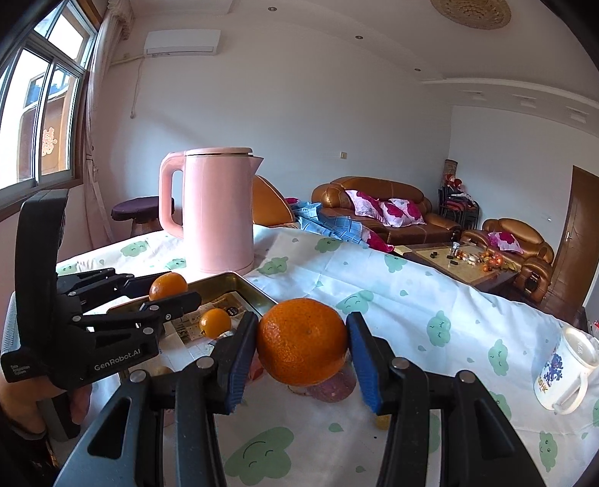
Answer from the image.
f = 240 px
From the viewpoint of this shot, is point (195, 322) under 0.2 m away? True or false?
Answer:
False
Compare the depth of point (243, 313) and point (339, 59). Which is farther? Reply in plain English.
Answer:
It's point (339, 59).
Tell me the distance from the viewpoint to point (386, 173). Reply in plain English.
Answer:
3.20 m.
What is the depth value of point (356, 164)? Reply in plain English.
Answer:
Close to 2.96 m.
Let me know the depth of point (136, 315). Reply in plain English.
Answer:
I'd say 0.12 m.
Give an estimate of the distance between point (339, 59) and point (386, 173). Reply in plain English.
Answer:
It's about 1.79 m.
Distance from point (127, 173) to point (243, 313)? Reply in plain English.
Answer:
My estimate is 2.40 m.
